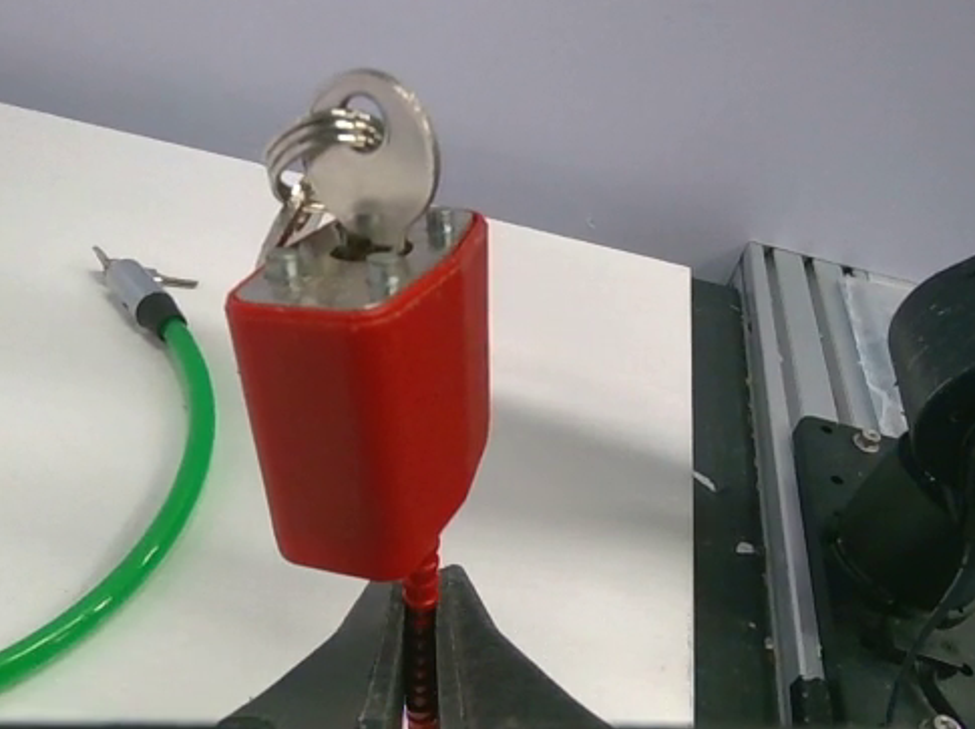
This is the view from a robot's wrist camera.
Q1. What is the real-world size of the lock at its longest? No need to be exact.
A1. 6 cm

